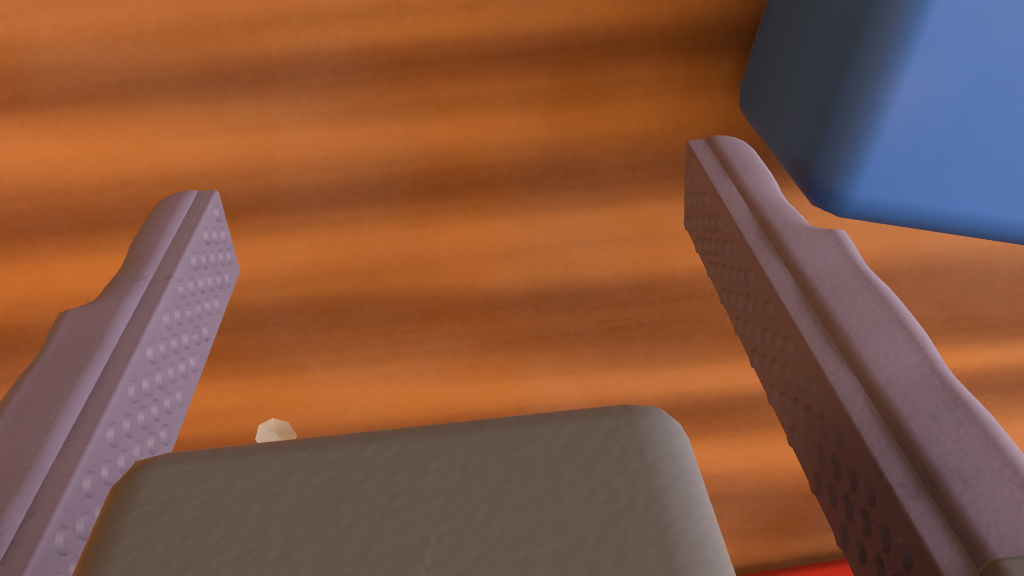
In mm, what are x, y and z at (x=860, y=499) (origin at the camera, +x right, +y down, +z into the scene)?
(36, 22, 96)

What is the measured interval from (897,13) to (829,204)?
3.5cm

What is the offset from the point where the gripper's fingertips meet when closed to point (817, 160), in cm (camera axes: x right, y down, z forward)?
(6.5, -0.9, 0.3)

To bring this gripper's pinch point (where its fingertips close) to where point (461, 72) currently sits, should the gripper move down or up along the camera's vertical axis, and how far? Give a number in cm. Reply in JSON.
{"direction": "up", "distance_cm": 3.5}

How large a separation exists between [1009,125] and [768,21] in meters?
0.057

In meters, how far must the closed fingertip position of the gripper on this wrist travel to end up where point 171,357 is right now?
0.058

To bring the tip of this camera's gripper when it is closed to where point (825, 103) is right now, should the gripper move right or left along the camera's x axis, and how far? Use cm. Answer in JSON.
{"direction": "right", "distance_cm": 6.6}

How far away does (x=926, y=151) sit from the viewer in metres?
0.165

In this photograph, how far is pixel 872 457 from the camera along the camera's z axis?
0.302 feet

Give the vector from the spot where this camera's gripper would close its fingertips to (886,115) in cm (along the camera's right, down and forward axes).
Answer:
(7.4, -1.5, -0.6)

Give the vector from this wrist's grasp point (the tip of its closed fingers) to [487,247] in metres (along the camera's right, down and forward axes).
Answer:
(0.004, 0.004, 0.070)

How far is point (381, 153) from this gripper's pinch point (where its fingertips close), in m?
0.062

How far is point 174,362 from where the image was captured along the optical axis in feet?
0.436

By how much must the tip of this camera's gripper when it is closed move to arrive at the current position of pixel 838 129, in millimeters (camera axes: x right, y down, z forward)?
(67, -14, -2)

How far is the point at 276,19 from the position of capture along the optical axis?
0.206 metres

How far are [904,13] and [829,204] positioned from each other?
35mm

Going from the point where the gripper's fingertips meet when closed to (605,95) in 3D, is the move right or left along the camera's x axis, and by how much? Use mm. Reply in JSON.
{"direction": "right", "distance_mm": 32}

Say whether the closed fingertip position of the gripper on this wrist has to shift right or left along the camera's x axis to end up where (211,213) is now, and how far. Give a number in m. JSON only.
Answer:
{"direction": "left", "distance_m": 0.041}

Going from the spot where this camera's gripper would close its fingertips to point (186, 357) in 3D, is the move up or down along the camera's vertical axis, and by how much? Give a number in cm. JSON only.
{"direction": "down", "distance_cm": 2.5}

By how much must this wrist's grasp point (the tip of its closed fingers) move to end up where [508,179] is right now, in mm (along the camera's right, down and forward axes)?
(9, -12, 61)
